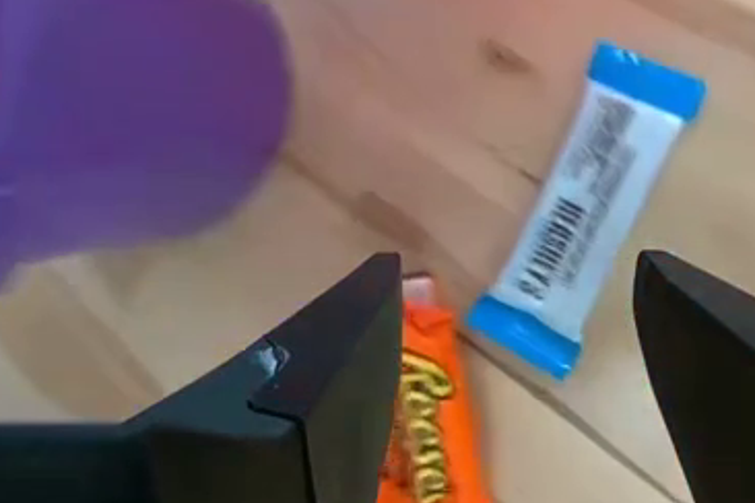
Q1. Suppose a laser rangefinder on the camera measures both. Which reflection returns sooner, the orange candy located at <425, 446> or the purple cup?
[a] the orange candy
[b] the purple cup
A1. b

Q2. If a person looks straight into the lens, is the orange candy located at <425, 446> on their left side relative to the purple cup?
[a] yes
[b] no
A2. a

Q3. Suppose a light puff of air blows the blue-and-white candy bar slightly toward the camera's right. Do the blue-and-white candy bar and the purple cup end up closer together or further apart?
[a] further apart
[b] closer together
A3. a

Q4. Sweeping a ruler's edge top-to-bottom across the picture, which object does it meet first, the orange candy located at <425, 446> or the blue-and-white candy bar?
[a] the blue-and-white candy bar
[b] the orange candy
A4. a

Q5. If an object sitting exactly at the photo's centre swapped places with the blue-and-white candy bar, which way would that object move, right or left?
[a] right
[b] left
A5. a

